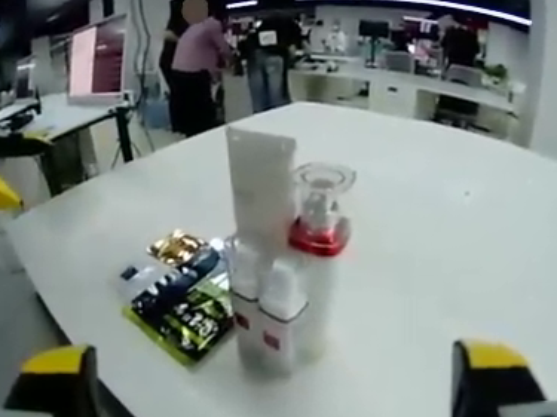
- distance from the white tube at (260, 189) to the spot at pixel (235, 103): 313 centimeters.
- deeper of the white tube at (260, 189) and the spot at pixel (198, 174): The spot at pixel (198, 174).
- camera depth of the spot at pixel (217, 352): 26 centimeters.
